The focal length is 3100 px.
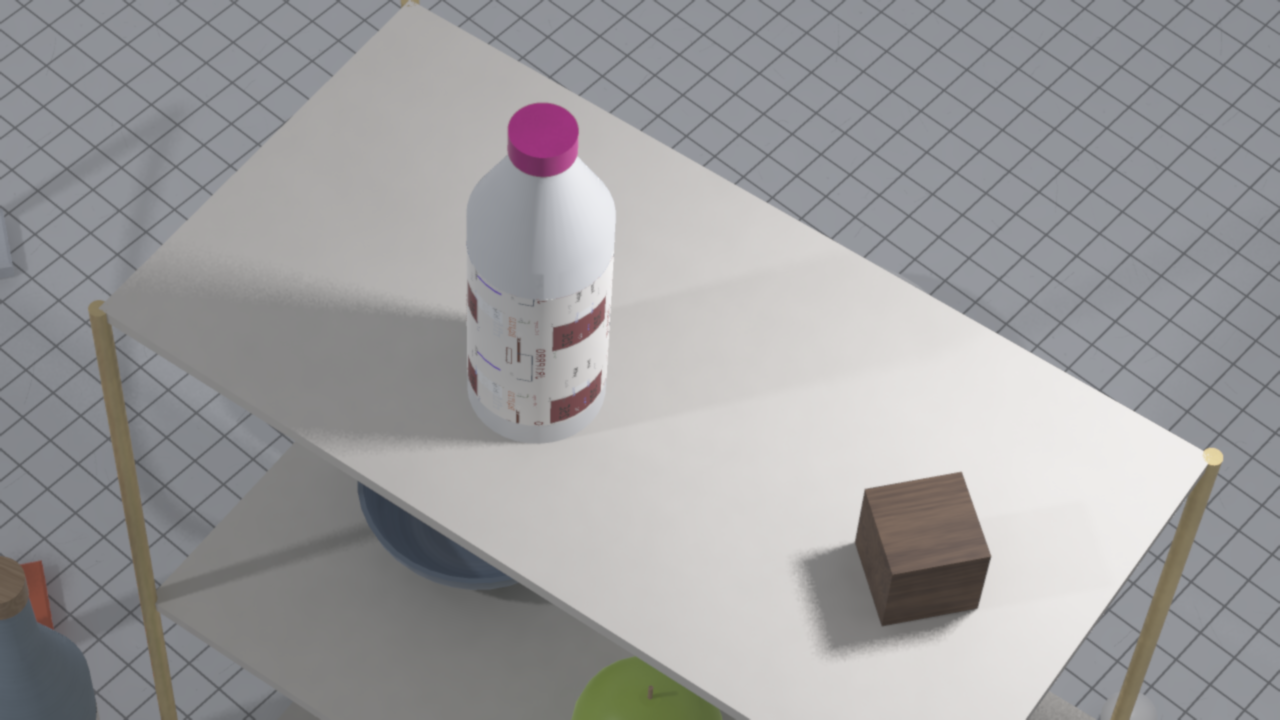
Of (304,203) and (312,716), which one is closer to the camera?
(304,203)

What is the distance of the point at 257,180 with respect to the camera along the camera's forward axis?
151.3cm

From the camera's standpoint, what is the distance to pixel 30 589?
1989mm

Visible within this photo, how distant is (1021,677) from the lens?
1371mm

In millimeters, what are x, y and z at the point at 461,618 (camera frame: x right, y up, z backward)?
(-97, -141, -1688)

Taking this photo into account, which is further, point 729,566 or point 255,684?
point 255,684

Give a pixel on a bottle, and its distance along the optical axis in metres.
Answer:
(539,283), 1.329 metres

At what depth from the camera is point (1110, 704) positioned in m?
1.957

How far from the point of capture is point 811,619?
1384mm

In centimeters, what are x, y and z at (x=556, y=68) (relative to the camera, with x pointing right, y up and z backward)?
(-6.1, 21.4, -227.7)

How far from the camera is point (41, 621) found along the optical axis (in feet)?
6.482

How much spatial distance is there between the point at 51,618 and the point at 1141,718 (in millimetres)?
695

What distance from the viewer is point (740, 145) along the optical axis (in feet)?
7.358

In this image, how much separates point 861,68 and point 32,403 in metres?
0.655

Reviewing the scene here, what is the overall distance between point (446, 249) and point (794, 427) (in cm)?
19.3

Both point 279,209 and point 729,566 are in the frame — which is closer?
point 729,566

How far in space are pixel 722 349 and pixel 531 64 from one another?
2.781 ft

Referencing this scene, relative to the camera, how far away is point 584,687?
166.6 cm
